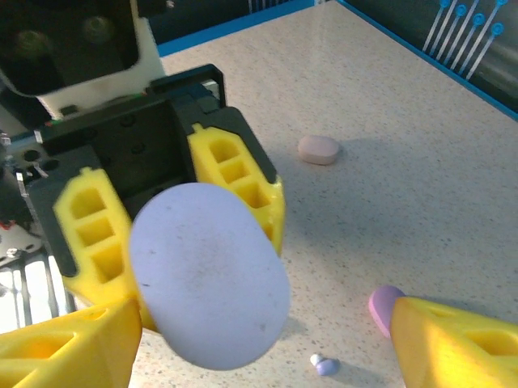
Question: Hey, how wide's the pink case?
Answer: 4.4 cm

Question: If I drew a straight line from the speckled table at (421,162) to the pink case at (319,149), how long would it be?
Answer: 15.7 cm

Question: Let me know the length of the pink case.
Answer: 6.3 cm

